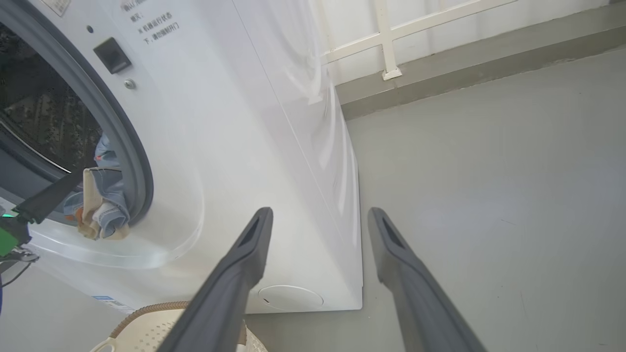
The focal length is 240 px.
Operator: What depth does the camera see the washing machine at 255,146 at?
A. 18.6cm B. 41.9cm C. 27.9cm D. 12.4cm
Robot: A
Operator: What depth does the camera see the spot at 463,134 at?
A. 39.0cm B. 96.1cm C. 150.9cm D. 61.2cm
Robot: D
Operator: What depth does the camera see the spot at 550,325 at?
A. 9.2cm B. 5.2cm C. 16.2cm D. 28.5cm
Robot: D
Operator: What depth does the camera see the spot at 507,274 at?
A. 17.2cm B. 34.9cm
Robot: B
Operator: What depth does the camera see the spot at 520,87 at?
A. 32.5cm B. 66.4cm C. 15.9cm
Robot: B
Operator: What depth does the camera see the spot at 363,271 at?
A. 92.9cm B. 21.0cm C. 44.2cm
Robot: C
